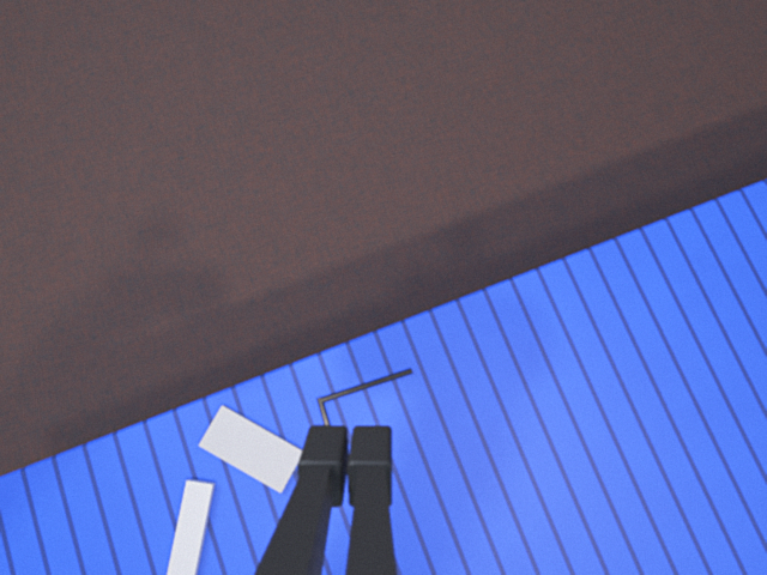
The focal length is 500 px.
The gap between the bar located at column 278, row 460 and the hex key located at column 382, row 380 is 2.1 centimetres.
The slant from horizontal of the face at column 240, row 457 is 0 degrees.
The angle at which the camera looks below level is 80 degrees.
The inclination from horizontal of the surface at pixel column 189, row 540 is 0 degrees.
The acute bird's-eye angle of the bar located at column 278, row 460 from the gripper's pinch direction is 28 degrees.
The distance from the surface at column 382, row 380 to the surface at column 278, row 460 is 10.1 centimetres.
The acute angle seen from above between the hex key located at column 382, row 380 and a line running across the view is 18 degrees.
